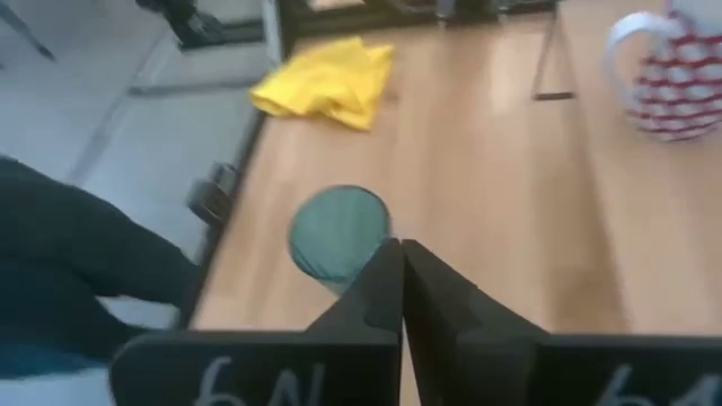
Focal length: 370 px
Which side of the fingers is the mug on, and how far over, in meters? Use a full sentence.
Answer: The off-center distance of the mug from the gripper centerline is 0.22 m to the right.
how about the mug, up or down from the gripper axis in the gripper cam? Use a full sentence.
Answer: In the wrist camera frame, the gripper points at the mug by going up.
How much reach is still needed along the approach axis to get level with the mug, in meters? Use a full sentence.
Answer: Looking down the gripper's axis, the fingertips are behind the mug by 0.19 m.
